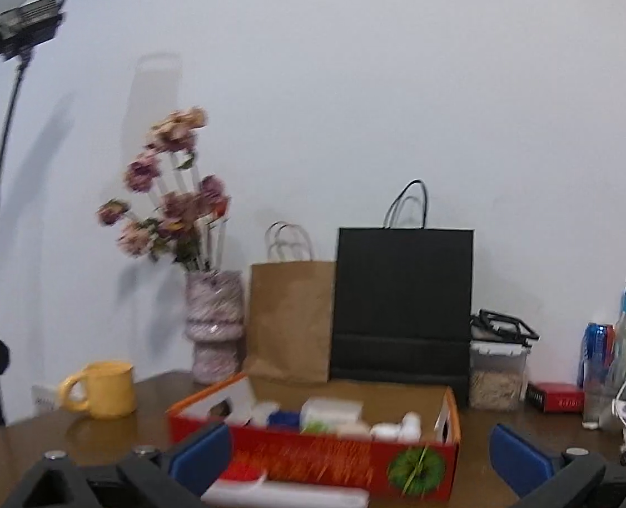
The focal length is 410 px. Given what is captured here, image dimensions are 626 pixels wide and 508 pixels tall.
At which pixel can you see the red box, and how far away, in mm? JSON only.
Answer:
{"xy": [317, 456], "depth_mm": 384}

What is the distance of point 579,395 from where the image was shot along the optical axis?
0.606 meters

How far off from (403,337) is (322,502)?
41.3 centimetres

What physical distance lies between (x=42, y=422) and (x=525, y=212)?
38.30 inches

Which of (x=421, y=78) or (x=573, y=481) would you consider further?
(x=421, y=78)

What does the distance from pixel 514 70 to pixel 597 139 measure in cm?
23.6

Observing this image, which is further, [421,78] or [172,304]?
[172,304]

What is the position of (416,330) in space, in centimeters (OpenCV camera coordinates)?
(18.2, 13.3, 70.6)

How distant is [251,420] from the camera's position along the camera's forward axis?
600 millimetres

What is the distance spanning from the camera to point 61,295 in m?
1.187

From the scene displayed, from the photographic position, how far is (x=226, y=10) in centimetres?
105.2

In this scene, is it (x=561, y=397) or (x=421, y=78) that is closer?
(x=561, y=397)

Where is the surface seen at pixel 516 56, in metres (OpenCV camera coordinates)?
(0.435, -0.471, 0.782)

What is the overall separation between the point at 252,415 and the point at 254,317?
1.003 feet

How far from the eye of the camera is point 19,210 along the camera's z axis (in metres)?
1.318

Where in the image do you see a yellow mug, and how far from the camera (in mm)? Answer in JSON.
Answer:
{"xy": [103, 389], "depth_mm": 591}

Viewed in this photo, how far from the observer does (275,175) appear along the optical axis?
943 millimetres

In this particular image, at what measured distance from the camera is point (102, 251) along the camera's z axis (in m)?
1.126

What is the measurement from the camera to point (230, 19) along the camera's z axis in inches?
41.04
